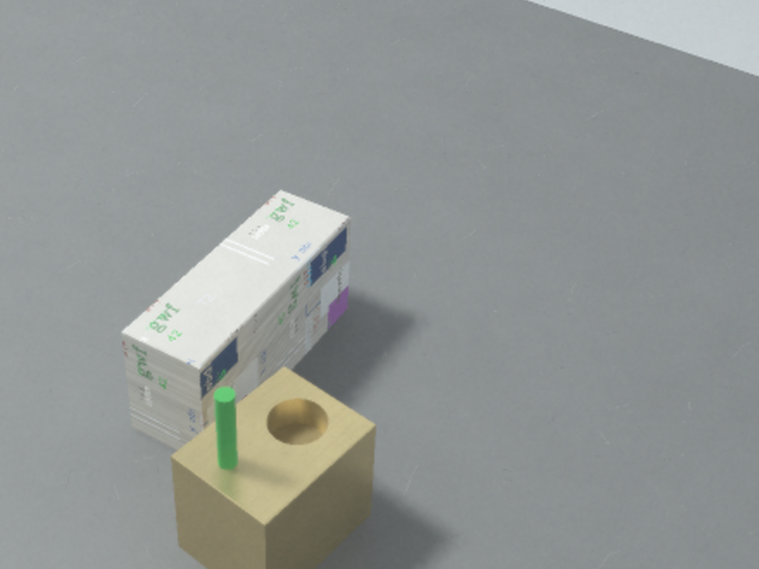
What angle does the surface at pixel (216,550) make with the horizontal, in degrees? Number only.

90

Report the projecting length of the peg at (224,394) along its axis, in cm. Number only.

4.3

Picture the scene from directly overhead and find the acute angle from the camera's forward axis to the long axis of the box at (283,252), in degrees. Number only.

28

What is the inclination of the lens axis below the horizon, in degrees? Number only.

41

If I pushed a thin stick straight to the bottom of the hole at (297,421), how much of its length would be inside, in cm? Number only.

1.7

